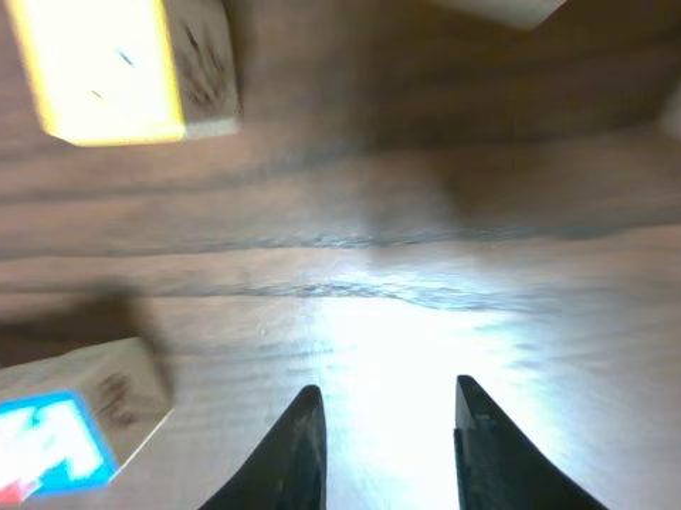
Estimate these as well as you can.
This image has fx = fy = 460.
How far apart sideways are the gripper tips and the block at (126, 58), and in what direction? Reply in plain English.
Compared with the fingertips, the block at (126, 58) sits off to the side by 5.4 cm left.
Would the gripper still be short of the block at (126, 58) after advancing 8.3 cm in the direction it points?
nope
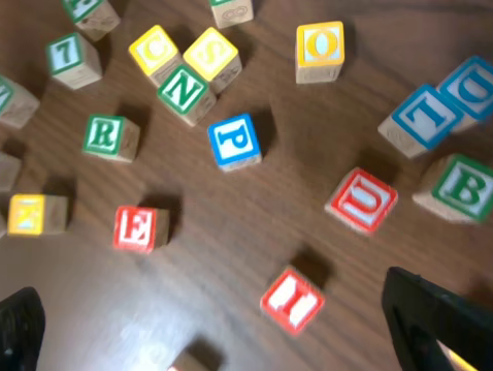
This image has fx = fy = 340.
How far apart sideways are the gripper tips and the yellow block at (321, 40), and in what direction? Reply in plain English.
Compared with the fingertips, the yellow block at (321, 40) sits off to the side by 7.7 cm right.
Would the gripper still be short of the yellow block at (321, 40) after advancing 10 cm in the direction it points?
yep
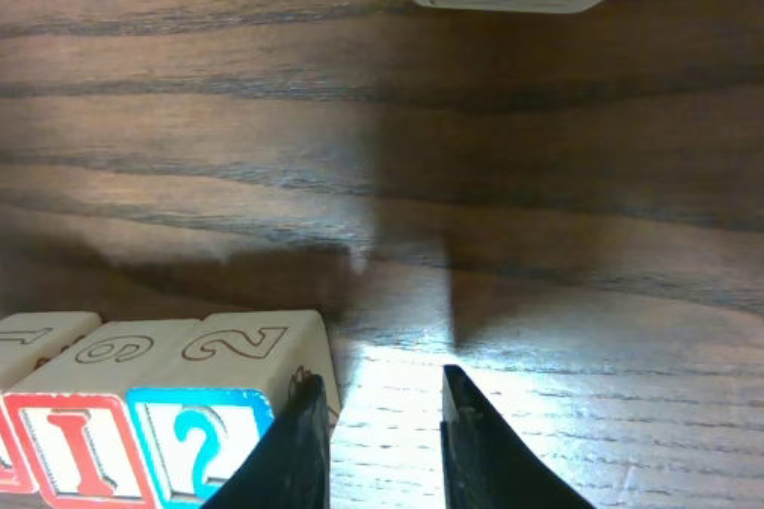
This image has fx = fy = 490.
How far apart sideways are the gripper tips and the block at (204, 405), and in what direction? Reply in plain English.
Compared with the fingertips, the block at (204, 405) sits off to the side by 2.9 cm left.
